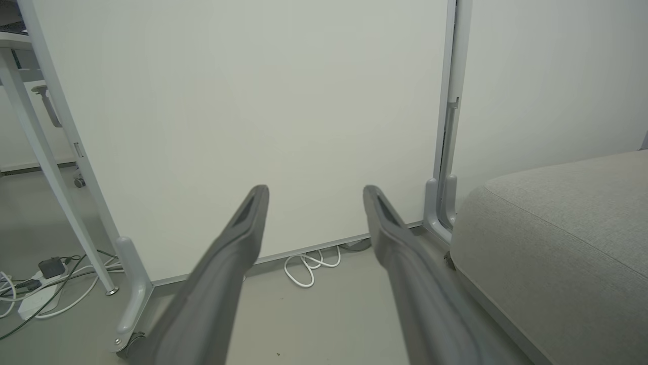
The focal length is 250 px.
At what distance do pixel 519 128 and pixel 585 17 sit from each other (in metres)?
0.408

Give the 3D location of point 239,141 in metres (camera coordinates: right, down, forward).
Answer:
(-0.225, -0.090, 0.658)

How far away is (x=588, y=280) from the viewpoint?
0.349 m

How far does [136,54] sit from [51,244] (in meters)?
1.263

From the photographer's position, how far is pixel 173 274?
74.7cm

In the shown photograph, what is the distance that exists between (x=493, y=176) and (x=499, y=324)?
566 mm

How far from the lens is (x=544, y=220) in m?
0.436

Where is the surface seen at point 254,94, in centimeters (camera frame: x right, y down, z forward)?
(-17.8, -20.6, 62.7)

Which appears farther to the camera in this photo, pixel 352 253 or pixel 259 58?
pixel 352 253

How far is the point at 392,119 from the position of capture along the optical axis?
0.748m

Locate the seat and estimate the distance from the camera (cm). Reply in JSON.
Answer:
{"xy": [556, 243], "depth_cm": 40.4}

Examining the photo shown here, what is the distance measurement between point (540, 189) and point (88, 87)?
1.003 m

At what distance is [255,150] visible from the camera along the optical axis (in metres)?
0.677

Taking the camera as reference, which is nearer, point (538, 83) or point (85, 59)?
point (85, 59)

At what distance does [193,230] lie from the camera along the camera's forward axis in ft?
2.342

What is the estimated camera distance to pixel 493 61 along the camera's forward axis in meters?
0.755

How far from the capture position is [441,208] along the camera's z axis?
0.920 metres
